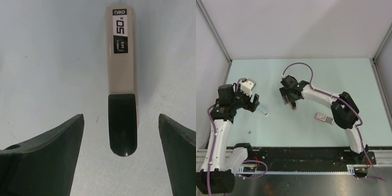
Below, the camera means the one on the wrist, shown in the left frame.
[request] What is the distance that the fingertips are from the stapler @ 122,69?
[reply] 4.3 cm
